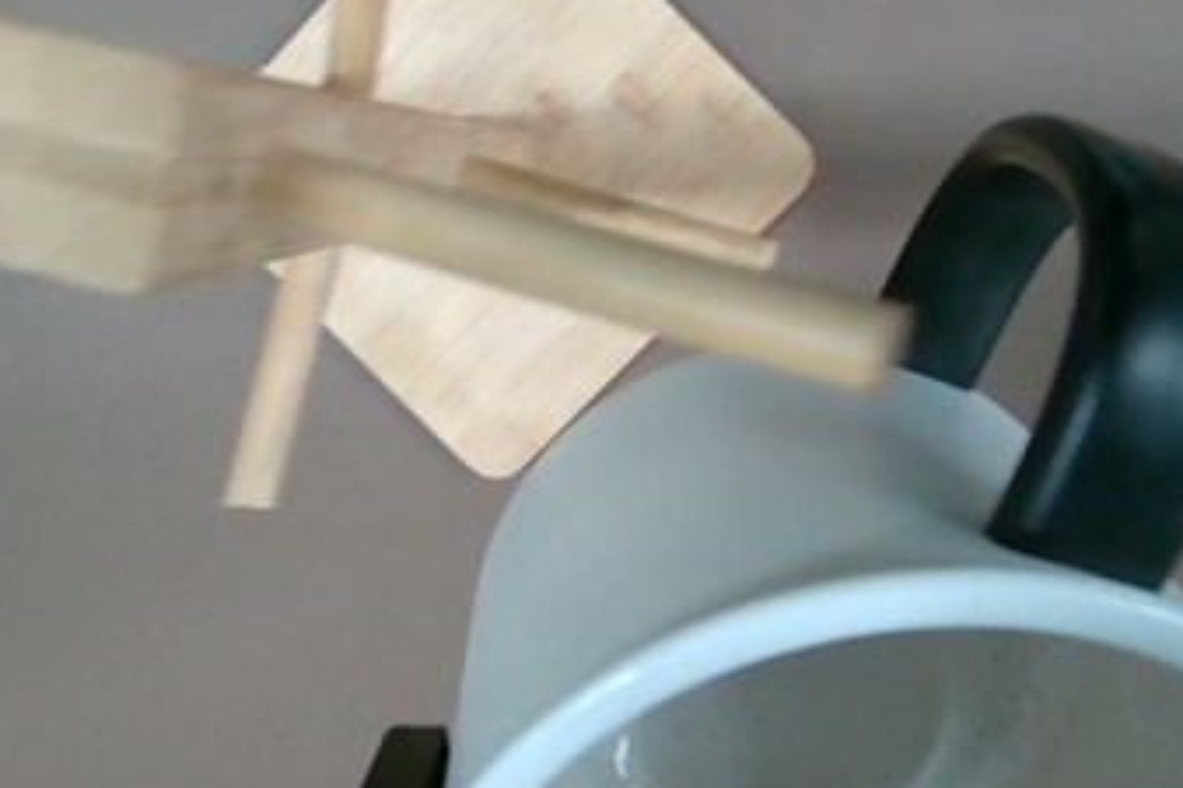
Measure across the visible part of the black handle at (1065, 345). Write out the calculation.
Physical size ≈ 3.5 cm
Opposite edges: (996, 538), (1137, 150)
Size in the image = √((1137 - 996)² + (538 - 150)²) = 413 px
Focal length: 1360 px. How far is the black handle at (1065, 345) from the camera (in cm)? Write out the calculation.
Depth = focal length · physical size / size in the image = 1360 · 3.5 / 413 = 11.5 cm
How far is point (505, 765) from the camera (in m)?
0.12
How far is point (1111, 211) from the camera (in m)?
0.11
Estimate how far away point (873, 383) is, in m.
0.15
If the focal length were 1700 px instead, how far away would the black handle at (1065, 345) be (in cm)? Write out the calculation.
Depth = focal length · physical size / size in the image = 1700 · 3.5 / 413 = 14.4 cm
